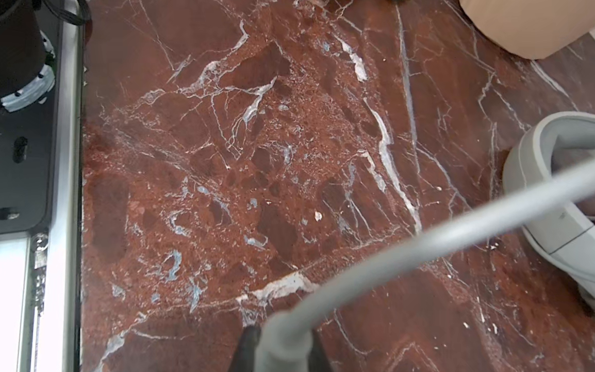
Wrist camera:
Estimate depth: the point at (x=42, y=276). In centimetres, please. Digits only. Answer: 18.0
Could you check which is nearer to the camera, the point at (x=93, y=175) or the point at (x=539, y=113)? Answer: point at (x=93, y=175)
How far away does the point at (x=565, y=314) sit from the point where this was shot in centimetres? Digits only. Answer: 30.5
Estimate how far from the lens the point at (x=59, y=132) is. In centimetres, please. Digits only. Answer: 20.6
